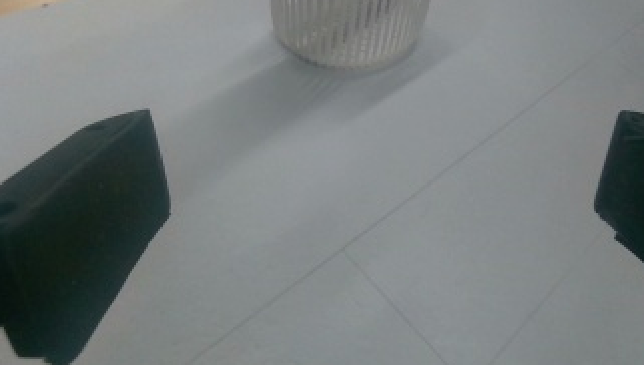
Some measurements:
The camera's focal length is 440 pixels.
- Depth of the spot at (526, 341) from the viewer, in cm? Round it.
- 22 centimetres.
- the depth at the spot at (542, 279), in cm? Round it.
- 24 centimetres.
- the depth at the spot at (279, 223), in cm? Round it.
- 25 centimetres.
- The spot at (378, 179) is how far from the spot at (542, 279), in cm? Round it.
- 11 centimetres.
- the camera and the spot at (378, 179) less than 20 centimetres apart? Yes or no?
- No.
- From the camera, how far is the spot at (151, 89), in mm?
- 302 millimetres.
